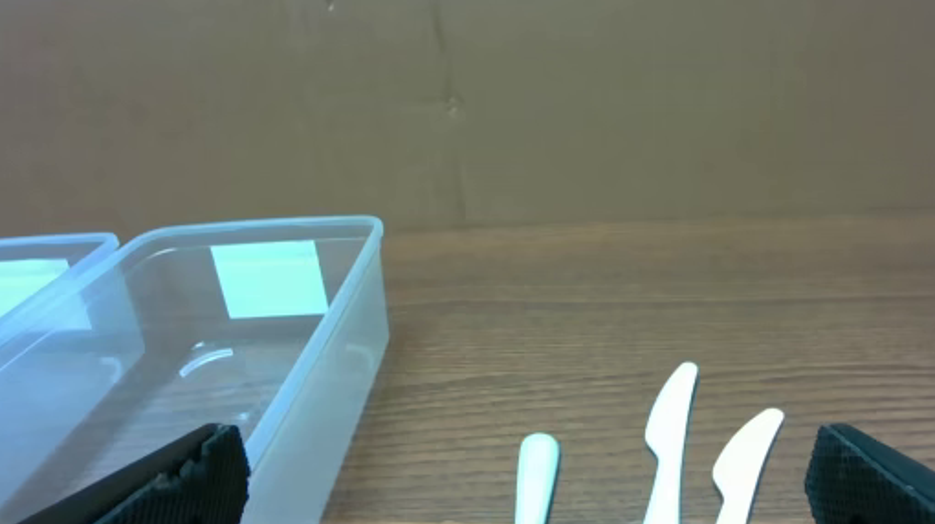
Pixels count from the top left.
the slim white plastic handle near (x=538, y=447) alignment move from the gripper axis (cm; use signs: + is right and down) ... [1.0, 18.3]
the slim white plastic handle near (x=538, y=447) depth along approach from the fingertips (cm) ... 19.4
